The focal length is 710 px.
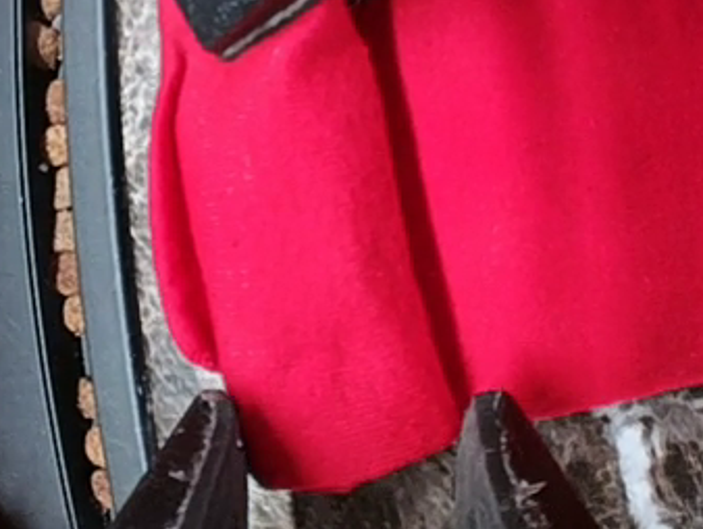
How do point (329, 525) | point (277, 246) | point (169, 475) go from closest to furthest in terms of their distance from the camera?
point (169, 475)
point (277, 246)
point (329, 525)

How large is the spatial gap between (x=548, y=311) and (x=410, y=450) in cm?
2.6

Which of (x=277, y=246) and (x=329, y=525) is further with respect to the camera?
(x=329, y=525)

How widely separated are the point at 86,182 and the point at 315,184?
1.87 inches

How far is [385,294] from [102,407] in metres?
0.058

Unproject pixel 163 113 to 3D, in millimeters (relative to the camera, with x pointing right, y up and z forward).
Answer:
(-26, 21, 96)

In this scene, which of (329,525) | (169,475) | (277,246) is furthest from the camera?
(329,525)

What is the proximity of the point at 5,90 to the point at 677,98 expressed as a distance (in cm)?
11.0

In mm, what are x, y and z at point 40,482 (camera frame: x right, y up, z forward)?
(-57, -42, 120)

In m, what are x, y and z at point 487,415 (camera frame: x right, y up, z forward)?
(0.015, -0.017, 0.076)

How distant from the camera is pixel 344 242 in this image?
0.088 metres

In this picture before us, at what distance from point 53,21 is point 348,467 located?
0.298 feet

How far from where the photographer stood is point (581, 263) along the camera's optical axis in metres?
0.093

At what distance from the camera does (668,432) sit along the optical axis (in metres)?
0.102

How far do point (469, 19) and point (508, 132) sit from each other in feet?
0.053

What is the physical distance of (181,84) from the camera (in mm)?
93

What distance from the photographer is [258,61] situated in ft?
0.280

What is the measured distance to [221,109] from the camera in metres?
0.088

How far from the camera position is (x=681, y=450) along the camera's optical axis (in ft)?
0.333

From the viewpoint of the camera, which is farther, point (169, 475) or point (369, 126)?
point (369, 126)

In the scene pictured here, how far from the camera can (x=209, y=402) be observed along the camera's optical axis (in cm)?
7.6

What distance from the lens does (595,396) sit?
96mm

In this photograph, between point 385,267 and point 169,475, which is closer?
point 169,475
